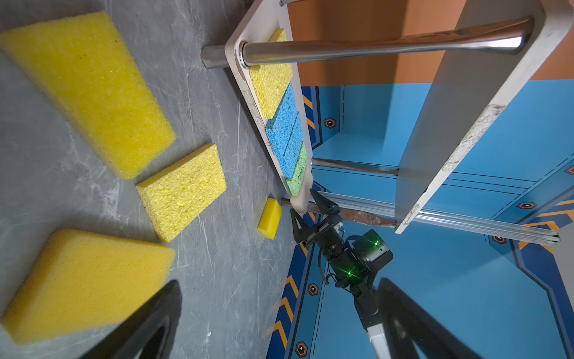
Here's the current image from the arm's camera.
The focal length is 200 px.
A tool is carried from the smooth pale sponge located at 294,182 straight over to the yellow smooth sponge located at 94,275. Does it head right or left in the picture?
left
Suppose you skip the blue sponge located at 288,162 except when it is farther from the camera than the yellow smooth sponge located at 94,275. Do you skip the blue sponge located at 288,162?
no
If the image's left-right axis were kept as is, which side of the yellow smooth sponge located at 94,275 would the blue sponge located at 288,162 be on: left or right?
right
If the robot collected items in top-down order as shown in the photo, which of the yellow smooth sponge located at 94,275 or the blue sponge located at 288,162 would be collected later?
the yellow smooth sponge
